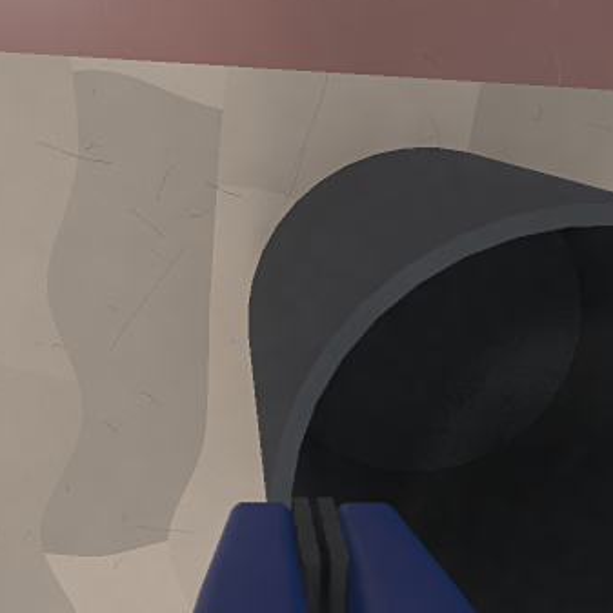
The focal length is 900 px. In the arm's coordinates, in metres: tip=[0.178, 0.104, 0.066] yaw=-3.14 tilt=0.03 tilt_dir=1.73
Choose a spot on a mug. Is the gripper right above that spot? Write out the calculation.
Mug: at (539, 384)
Where the gripper would land: (291, 451)
Error right in the picture ≈ 0.074 m
Error up in the picture ≈ -0.025 m, after correcting for the viewing angle (in raw pixels, the point is above the landing spot)
Picture right, in the arm's axes = (cos(yaw), sin(yaw)) = (cos(-3.14), sin(-3.14)) = (-1.000, -0.002)
Picture up, in the arm's axes = (-sin(yaw), cos(yaw)) = (0.002, -1.000)
Move = error right × picture right + error up × picture up = 0.074 × (-1.000, -0.002) + (-0.025) × (0.002, -1.000) = (-0.074, 0.025) m
Target = tip + move = (0.178, 0.104) + (-0.074, 0.025) = (0.104, 0.129) m
Distance to move = √((-0.074)² + 0.025²) = 0.078 m
Lined up (within 0.02 m)? 0.078 ≥ 0.02, so no
